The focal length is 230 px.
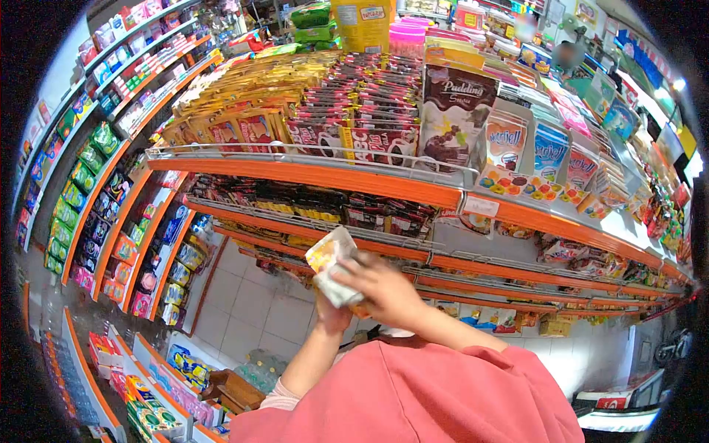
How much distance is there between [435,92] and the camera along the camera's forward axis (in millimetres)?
227

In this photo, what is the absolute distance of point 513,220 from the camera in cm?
32.6

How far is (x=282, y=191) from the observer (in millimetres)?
529

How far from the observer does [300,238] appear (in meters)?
0.70

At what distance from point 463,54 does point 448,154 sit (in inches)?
7.03

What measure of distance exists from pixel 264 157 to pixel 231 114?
106 mm

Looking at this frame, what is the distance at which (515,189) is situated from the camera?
0.939 feet

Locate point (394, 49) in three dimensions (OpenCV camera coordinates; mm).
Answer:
(91, -482, 467)

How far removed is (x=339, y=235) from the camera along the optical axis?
0.43m

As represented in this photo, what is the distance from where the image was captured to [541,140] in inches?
9.86

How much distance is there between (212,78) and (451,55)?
0.68 m

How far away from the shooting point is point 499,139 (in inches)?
11.28

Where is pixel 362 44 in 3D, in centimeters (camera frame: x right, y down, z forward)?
(0.5, -48.6, 45.4)

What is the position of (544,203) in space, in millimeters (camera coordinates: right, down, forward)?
(315, -42, 294)

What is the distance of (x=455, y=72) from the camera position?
19.8 cm
